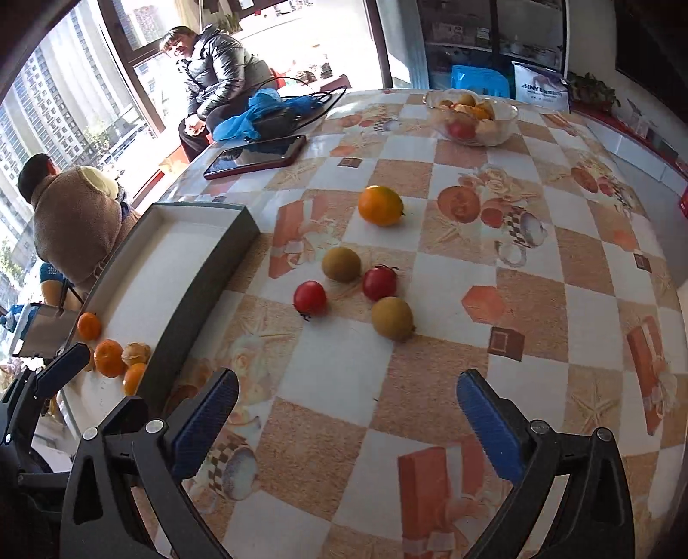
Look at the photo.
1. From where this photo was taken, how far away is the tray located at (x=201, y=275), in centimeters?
roughly 18.9cm
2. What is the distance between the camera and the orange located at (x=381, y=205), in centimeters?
roughly 19.7cm
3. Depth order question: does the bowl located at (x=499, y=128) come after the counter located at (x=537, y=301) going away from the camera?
yes
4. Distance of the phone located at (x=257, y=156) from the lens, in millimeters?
roughly 327mm
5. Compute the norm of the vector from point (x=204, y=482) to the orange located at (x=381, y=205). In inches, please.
roughly 9.8in
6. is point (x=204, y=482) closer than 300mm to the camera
yes
